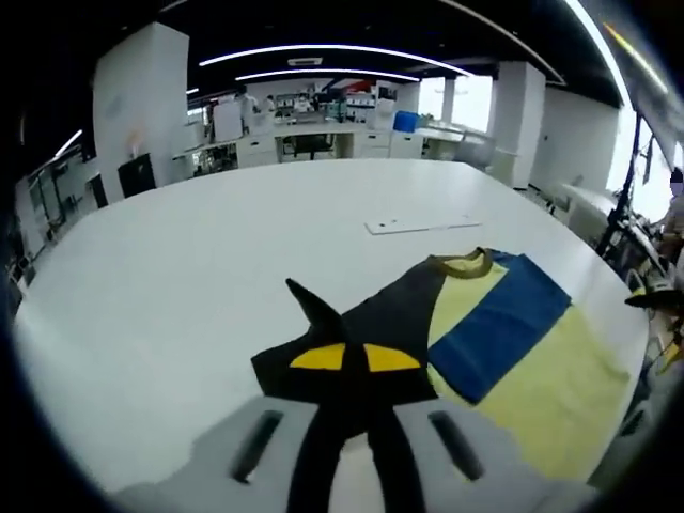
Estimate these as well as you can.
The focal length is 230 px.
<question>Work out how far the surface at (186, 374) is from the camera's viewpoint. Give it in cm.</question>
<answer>18.6 centimeters</answer>
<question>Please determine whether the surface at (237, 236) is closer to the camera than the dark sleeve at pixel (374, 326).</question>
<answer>No</answer>
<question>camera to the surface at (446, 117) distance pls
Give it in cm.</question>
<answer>493.5 centimeters</answer>
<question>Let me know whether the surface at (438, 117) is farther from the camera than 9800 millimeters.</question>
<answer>No</answer>
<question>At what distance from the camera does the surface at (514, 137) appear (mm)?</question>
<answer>2769 millimeters</answer>
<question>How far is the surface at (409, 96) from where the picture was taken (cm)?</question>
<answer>536.1 centimeters</answer>
